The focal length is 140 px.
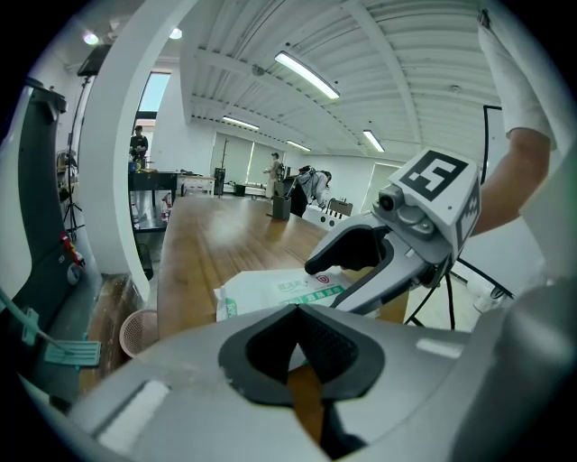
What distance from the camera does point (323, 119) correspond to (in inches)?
104.54

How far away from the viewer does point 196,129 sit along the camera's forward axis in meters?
3.608

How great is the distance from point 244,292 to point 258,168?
598.5 cm

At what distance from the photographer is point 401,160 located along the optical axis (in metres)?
3.162

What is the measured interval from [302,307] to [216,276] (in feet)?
0.561

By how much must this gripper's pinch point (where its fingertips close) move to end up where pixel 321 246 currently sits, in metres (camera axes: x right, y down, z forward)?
(0.030, -0.036, 0.060)

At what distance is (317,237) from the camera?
50.7cm

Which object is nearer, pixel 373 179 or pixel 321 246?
pixel 321 246

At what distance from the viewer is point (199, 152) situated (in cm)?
403.6

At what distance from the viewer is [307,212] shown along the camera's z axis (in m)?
2.576

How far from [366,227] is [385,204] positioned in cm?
3.4

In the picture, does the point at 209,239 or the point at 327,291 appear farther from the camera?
the point at 209,239

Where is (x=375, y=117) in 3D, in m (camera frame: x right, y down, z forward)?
(1.778, -2.443, 2.075)

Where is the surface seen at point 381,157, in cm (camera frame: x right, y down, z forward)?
(290.8, -244.1, 356.3)

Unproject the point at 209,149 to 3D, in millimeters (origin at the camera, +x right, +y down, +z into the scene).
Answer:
(-3049, -3148, 4170)

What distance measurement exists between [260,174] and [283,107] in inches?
118.11

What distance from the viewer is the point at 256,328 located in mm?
66

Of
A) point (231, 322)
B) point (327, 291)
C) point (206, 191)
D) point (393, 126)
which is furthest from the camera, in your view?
point (206, 191)

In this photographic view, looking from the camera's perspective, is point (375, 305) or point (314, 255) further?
point (314, 255)

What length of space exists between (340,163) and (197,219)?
17.632 ft

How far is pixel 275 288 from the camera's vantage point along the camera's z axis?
0.144 m

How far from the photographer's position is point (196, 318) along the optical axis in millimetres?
128

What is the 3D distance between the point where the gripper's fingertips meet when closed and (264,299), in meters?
0.045

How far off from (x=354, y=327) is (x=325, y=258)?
10.5 cm

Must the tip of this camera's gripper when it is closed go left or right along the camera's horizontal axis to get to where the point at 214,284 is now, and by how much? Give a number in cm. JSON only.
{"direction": "left", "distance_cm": 12.7}

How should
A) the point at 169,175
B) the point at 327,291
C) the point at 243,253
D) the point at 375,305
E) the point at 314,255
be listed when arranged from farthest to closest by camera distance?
the point at 169,175 → the point at 243,253 → the point at 314,255 → the point at 327,291 → the point at 375,305

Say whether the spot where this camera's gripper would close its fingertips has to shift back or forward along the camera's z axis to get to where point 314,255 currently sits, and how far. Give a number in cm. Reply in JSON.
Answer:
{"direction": "forward", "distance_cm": 5.6}
